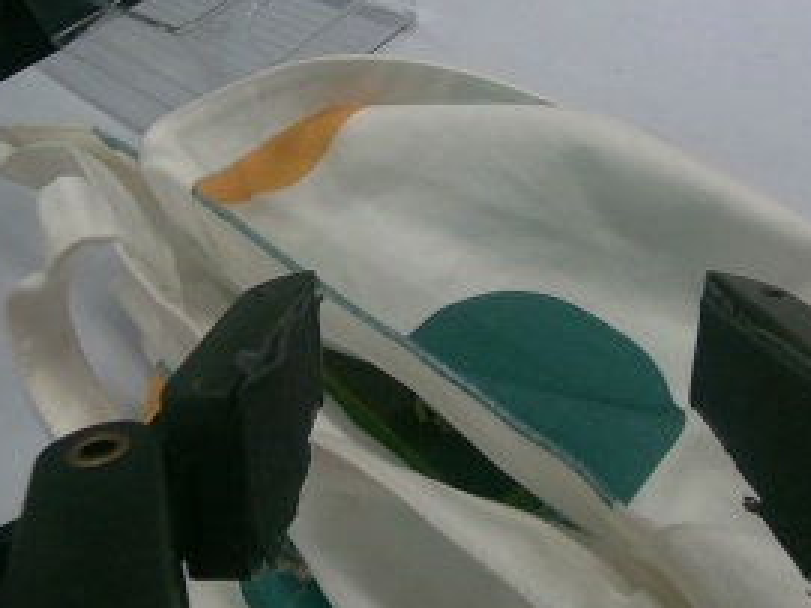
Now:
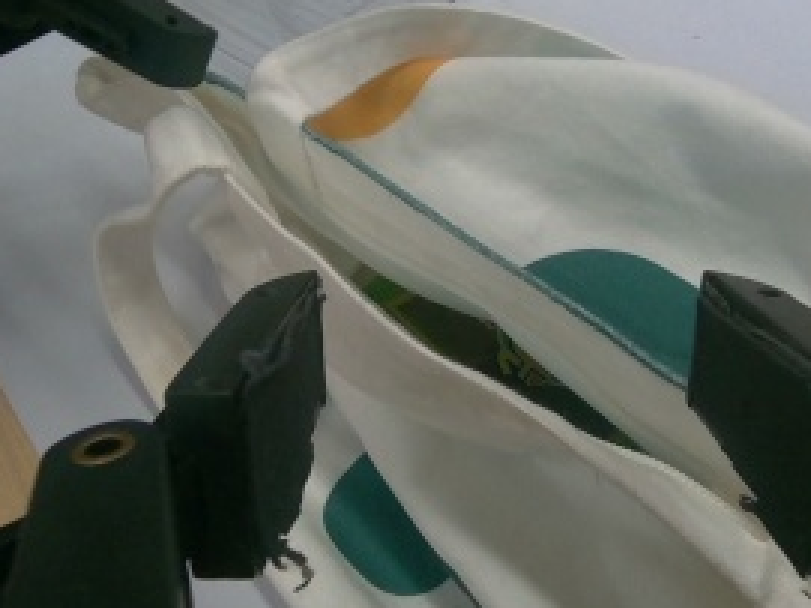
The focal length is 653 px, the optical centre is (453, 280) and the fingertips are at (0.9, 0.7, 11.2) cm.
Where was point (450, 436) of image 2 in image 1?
[354, 496]
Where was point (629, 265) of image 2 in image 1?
[541, 305]
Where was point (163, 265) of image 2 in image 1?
[81, 325]
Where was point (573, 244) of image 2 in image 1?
[486, 286]
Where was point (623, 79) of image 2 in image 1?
[524, 123]
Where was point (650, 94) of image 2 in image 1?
[550, 137]
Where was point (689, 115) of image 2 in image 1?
[588, 156]
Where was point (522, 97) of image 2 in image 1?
[430, 144]
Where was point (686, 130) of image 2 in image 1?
[587, 171]
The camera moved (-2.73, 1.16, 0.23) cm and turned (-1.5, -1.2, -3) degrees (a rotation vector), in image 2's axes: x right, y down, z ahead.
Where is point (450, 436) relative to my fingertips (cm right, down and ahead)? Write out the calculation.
In image 1: (354, 496)
Lens distortion: small
With the camera's turn undone = (354, 496) rotated by (1.5, 1.2, 3) degrees = (358, 472)
Disparity in x = 358 - 450 = -92 px
Pixels from centre = 358 - 453 = -95 px
Depth = (focal length · move right - pixels from centre · move ahead) / disparity = (653 · (-2.73) - (-95) · 0.23) / (-92) = (-1782.69 - (-21.85)) / (-92) = -1760.84 / (-92) = 19.1 cm
Right of the camera = (x - centre x) · depth / focal length = (450 - 453) · 19.1 / 653 = -0.1 cm
Down from the camera = (y - centre y) · depth / focal length = (436 - 280) · 19.1 / 653 = 4.6 cm
From the fingertips = (right, down, depth) - fingertips = (-0.1, 4.6, 19.1) - (0.9, 0.7, 11.2) = (-1.0, 3.9, 7.9) cm
Between the fingers? no
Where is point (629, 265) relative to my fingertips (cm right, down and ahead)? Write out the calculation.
In image 1: (541, 305)
Lens distortion: small
With the camera's turn undone = (541, 305) rotated by (1.5, 1.2, 3) degrees = (554, 293)
Disparity in x = 554 - 629 = -75 px
Pixels from centre = 554 - 453 = 101 px
Depth = (focal length · move right - pixels from centre · move ahead) / disparity = (653 · (-2.73) - 101 · 0.23) / (-75) = (-1782.69 - 23.23) / (-75) = -1805.92 / (-75) = 24.1 cm
Right of the camera = (x - centre x) · depth / focal length = (629 - 453) · 24.1 / 653 = 6.5 cm
Down from the camera = (y - centre y) · depth / focal length = (265 - 280) · 24.1 / 653 = -0.6 cm
From the fingertips = (right, down, depth) - fingertips = (6.5, -0.6, 24.1) - (0.9, 0.7, 11.2) = (5.6, -1.3, 12.9) cm
Between the fingers? no
